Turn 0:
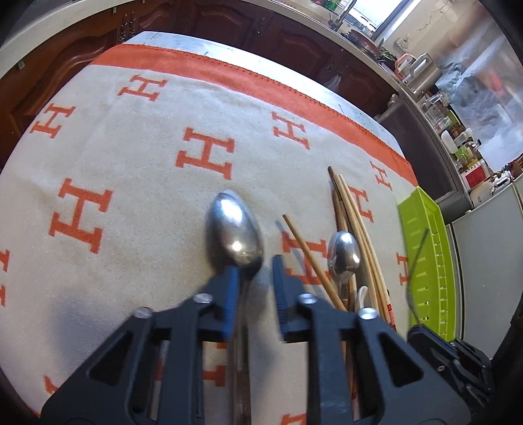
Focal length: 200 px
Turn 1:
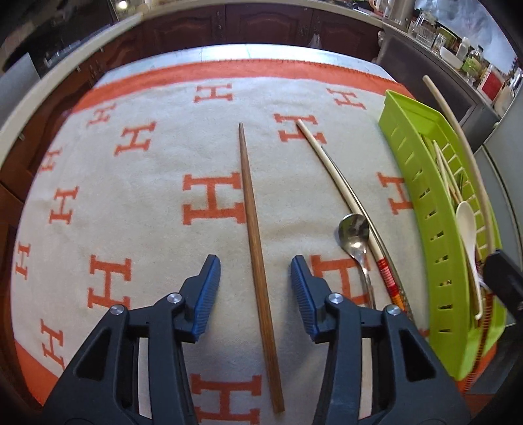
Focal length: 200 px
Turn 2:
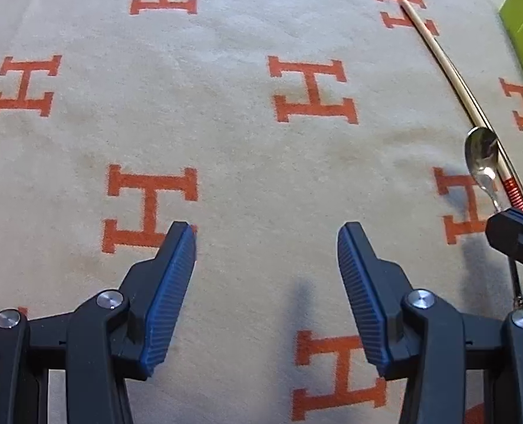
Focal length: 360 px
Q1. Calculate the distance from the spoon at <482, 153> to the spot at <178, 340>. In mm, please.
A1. ~179 millimeters

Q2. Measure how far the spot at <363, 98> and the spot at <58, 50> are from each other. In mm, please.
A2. ~190 millimeters

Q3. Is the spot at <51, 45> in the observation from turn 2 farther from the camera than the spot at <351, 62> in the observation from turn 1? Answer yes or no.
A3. no

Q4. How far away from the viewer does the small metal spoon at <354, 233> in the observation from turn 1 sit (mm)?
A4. ~130 millimeters

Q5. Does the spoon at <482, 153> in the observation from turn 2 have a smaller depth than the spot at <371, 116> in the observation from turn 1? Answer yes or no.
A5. yes

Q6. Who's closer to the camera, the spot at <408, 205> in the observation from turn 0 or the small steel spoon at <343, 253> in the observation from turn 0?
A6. the small steel spoon at <343, 253> in the observation from turn 0

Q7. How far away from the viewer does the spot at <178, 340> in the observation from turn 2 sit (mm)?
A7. ~154 millimeters

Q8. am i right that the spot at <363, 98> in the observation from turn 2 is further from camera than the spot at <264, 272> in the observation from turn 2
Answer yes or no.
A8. yes

